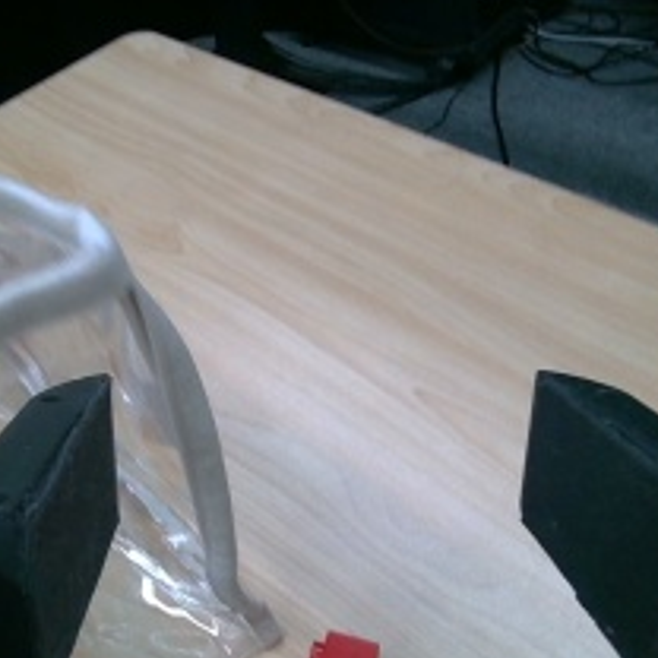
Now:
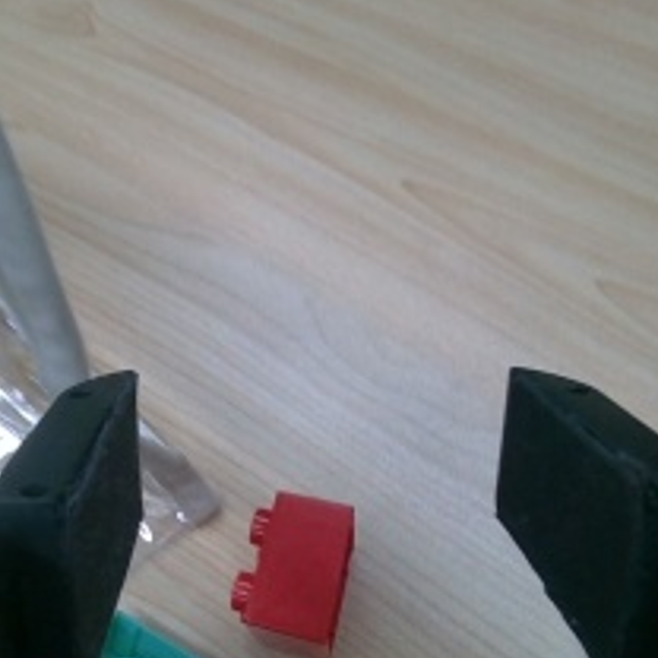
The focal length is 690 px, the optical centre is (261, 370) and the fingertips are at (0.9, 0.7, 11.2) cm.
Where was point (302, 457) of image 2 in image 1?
[341, 601]
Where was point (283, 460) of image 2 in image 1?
[327, 602]
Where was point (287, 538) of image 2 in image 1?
out of view
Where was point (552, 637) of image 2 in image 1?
out of view
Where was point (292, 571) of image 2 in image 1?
out of view
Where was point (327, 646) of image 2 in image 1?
out of view
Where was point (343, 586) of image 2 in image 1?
out of view
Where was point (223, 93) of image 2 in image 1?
[280, 308]
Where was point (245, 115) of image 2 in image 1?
[297, 328]
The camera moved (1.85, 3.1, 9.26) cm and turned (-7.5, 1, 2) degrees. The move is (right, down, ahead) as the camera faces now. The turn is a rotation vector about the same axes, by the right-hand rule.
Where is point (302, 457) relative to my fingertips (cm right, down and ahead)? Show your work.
Match in image 1: (341, 601)
Lens distortion: too large to triangulate
Depth ≈ 20.1 cm
Right of the camera = (x - centre x) × depth / focal length = (302 - 261) × 20.1 / 690 = 1.2 cm
Down from the camera = (y - centre y) × depth / focal length = (457 - 370) × 20.1 / 690 = 2.5 cm
From the fingertips = (right, down, depth) - fingertips = (1.2, 2.5, 20.1) - (0.9, 0.7, 11.2) = (0.3, 1.8, 8.9) cm
If I closed now, would that point be between the fingertips? no
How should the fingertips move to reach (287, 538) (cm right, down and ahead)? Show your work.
Match in image 1: out of view, so can't triangulate
Depth ≈ 15.8 cm
Right of the camera = (x - centre x) × depth / focal length = (287 - 261) × 15.8 / 690 = 0.6 cm
Down from the camera = (y - centre y) × depth / focal length = (538 - 370) × 15.8 / 690 = 3.8 cm
From the fingertips = (right, down, depth) - fingertips = (0.6, 3.8, 15.8) - (0.9, 0.7, 11.2) = (-0.3, 3.1, 4.6) cm
If I closed now, would that point be between the fingertips? no
